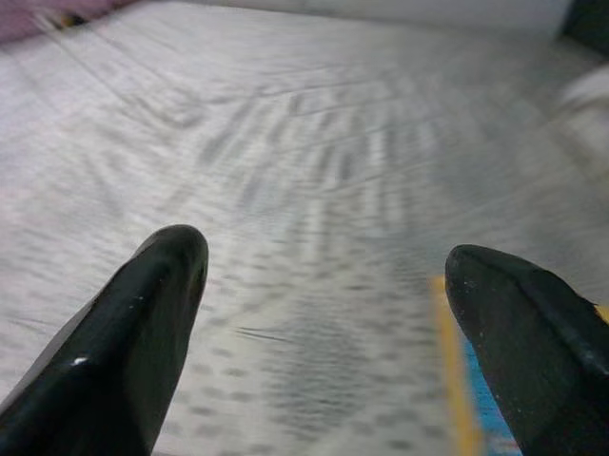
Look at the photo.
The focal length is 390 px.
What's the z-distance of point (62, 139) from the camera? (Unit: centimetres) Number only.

48.8

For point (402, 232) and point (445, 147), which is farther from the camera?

point (445, 147)

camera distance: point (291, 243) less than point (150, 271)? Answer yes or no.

No.

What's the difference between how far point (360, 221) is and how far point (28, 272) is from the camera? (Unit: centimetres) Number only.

8.1

